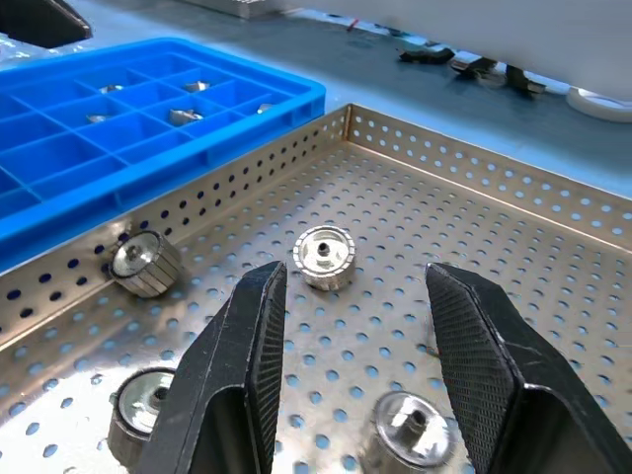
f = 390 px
how much behind the spot at pixel column 144, row 423 is the spot at pixel column 402, row 102
(in centimeters) -> Seen from the camera, the spot at pixel column 402, row 102 lies further off than the spot at pixel column 144, row 423 by about 34.2 centimeters.
What distance separates the spot at pixel column 233, row 99 from the camera in centimeters? -> The spot at pixel column 233, row 99 sits 40.2 centimeters from the camera.
How far back from the lens is the spot at pixel column 567, row 233 in centimeters? -> In camera coordinates, the spot at pixel column 567, row 233 has a depth of 30.0 centimeters.
distance camera the spot at pixel column 180, row 367
(in centimeters) -> Looking through the camera, the spot at pixel column 180, row 367 is about 6.6 centimeters away.
Give the depth of the spot at pixel column 108, row 213 relative to the camera. (in centimeters) -> The depth at the spot at pixel column 108, row 213 is 22.5 centimeters.
camera to the spot at pixel column 393, row 385 distance pls
(in centimeters) -> From the lens, the spot at pixel column 393, row 385 is about 19.7 centimeters away.
Distance of the spot at pixel column 233, row 99 relative to the spot at pixel column 180, row 367 in centimeters? -> Between the spot at pixel column 180, row 367 and the spot at pixel column 233, row 99, the distance is 38.0 centimeters.
